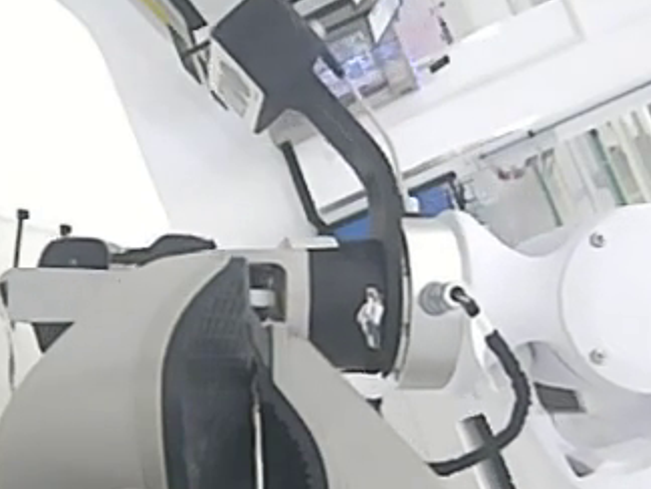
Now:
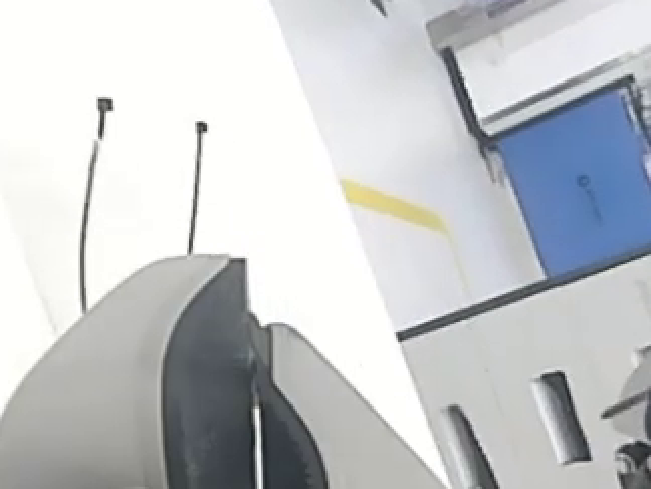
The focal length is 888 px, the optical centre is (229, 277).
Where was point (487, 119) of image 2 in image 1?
[325, 209]
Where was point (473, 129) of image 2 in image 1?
[312, 217]
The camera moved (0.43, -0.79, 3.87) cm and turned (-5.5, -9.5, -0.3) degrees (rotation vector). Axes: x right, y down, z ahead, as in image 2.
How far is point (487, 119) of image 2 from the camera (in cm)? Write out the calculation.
Same point in image 1: (325, 209)
Lens distortion: small
Without the rotation = (325, 209) rotated by (5.5, 9.5, 0.3) degrees = (481, 119)
Disparity in x = 481 - 487 = -6 px, too small to triangulate
Depth ≈ 354.0 cm
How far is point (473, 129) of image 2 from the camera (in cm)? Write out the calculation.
Same point in image 1: (312, 217)
Lens distortion: small
Without the rotation = (312, 217) rotated by (5.5, 9.5, 0.3) degrees = (467, 128)
Disparity in x = 467 - 473 = -6 px, too small to triangulate
Depth ≈ 362.3 cm
